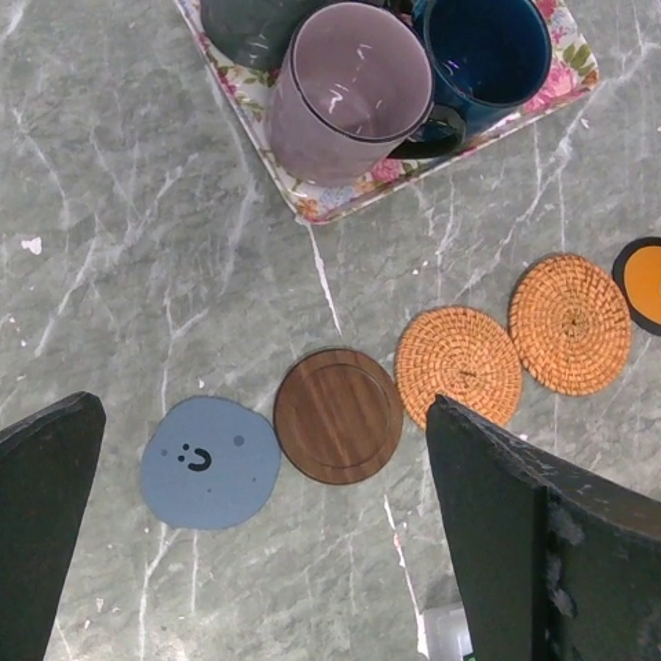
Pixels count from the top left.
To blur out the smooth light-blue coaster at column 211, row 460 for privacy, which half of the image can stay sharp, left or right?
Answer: right
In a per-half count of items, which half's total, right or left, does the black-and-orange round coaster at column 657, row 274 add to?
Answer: right
